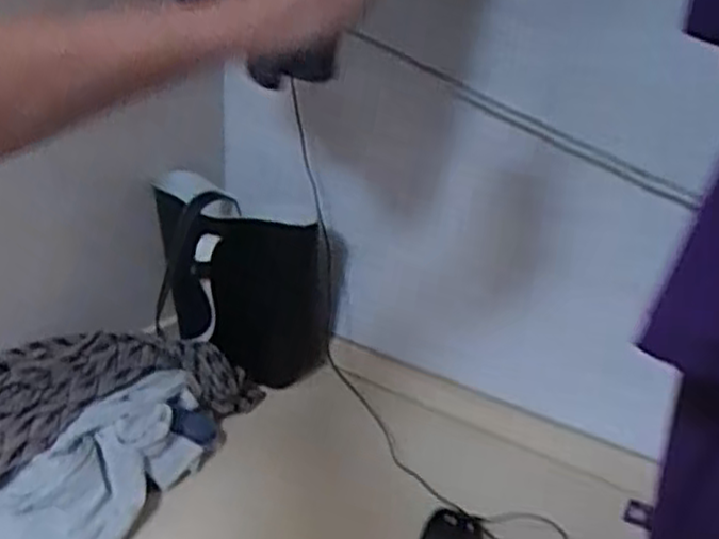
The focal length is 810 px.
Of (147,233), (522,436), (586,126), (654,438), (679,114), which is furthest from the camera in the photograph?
(147,233)

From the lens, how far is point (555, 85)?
850mm

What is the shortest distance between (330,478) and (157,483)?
212mm

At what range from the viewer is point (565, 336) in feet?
3.449

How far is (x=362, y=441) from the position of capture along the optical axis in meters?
1.060

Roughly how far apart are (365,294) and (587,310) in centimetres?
34.5

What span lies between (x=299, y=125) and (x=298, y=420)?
1.386 ft

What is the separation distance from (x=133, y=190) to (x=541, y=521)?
80.3 centimetres

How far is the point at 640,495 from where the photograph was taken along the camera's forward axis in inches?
39.91

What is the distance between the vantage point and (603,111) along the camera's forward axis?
819 mm

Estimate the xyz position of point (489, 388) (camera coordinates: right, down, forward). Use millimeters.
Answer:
(181, 166, 1134)

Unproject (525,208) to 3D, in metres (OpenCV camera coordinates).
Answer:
(0.208, -0.077, 1.016)

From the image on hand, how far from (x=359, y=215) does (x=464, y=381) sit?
0.936ft

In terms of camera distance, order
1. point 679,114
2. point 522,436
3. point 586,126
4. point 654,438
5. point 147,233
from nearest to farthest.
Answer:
point 679,114 < point 586,126 < point 654,438 < point 522,436 < point 147,233

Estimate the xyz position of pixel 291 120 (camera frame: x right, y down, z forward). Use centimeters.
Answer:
(-10.0, -21.7, 119.1)

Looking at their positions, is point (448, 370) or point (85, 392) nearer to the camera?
point (85, 392)

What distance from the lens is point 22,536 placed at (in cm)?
92.2

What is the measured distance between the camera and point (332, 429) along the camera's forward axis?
1.090 metres

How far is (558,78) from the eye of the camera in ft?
2.753

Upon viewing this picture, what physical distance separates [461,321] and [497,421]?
0.484ft

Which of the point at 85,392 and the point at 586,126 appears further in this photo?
the point at 85,392

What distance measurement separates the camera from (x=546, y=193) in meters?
0.975
